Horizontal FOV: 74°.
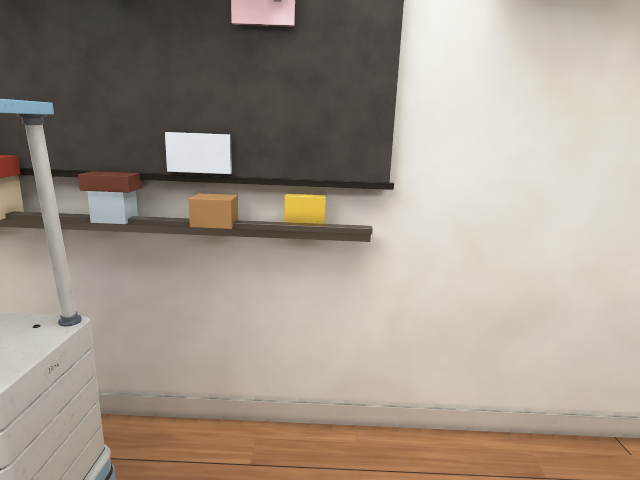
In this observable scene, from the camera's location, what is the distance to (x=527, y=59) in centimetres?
131.1

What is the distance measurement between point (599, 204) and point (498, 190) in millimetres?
341

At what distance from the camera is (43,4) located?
1.239 m

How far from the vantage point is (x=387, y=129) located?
4.302 feet

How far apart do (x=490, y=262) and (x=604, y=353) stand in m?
0.568

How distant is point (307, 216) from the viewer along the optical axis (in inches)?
53.61

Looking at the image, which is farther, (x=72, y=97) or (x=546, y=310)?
(x=546, y=310)

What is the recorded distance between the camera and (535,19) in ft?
4.206

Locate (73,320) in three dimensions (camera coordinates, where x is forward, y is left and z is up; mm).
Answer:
(1064, 613, -200)

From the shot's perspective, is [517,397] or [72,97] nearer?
[72,97]

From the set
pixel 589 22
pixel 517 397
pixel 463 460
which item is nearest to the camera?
pixel 589 22

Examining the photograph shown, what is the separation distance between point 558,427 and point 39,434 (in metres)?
1.706

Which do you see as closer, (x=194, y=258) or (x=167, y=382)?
(x=194, y=258)

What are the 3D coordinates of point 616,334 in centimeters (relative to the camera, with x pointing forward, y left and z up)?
(154.5, -107.0, -34.1)

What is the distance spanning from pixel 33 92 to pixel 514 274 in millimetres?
1664

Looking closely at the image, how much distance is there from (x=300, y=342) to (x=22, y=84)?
1.221m

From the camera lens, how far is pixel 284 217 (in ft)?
4.476

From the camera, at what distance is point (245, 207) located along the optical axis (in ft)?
4.757

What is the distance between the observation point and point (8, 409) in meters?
0.819

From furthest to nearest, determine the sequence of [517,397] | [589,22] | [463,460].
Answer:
[517,397], [463,460], [589,22]

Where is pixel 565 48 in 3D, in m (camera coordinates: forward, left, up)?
(1.301, -0.747, 0.582)

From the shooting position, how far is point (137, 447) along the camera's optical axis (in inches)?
59.28

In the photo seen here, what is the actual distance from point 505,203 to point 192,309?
115.2cm
